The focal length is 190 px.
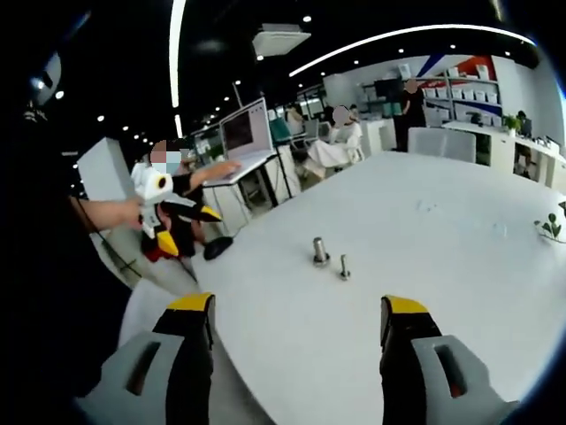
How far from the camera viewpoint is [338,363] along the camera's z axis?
199mm

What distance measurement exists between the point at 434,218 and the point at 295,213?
0.431 m

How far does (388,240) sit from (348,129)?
2.034 meters

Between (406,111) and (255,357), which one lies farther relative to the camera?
(406,111)

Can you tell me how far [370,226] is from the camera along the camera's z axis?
453 millimetres

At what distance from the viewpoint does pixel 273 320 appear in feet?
0.975

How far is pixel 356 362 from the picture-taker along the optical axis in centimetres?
19.1

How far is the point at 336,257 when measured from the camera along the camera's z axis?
1.301 feet

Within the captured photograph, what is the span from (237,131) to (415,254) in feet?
2.850

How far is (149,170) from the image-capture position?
27.0cm

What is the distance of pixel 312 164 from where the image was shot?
2295mm

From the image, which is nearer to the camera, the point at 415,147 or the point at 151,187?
the point at 151,187

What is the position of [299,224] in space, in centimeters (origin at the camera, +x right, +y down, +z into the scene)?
(3.1, 2.4, 55.4)

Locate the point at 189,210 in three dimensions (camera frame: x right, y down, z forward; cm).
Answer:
(-19.9, -1.2, 34.1)

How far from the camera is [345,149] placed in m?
2.092

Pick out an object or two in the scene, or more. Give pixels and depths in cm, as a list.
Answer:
- large bolt [320,252]: 36.5 cm
- small bolt [344,266]: 32.1 cm

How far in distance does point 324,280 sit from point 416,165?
756 mm

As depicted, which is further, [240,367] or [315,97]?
[315,97]
